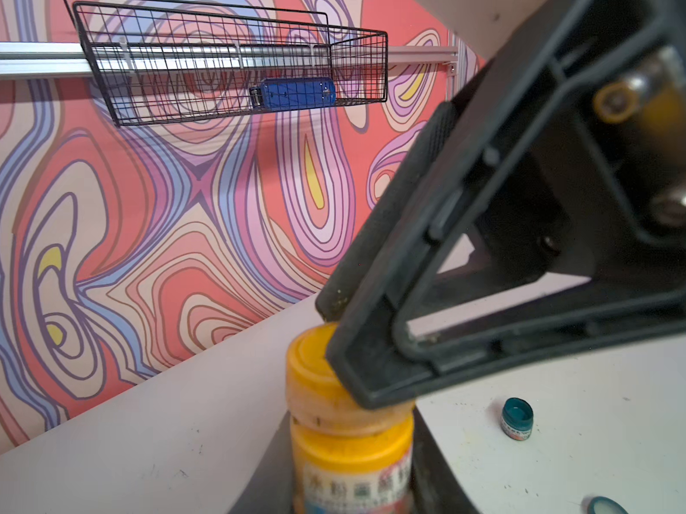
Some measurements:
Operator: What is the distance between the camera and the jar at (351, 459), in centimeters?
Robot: 6.4
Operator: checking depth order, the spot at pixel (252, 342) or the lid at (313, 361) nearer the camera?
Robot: lid at (313, 361)
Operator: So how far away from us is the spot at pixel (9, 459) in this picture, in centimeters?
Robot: 41.6
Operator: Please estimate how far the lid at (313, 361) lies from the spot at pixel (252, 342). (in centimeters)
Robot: 53.4
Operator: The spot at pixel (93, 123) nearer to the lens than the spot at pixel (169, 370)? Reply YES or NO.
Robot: YES.
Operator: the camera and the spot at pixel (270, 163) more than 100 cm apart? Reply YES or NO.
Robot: NO.
